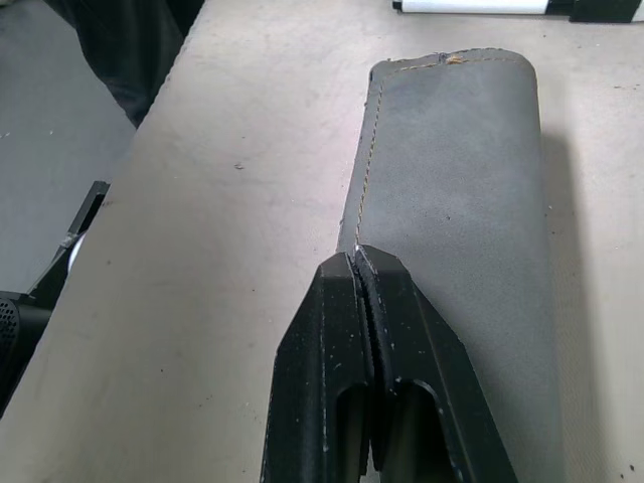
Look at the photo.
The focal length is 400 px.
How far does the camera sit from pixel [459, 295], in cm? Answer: about 9.5 cm
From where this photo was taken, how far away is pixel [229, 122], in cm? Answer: about 19.2 cm
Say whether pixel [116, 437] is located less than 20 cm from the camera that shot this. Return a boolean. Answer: true
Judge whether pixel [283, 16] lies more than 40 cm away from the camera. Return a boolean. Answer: false
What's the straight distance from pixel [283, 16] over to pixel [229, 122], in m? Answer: about 0.084 m
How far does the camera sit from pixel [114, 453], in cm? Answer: about 13.0 cm
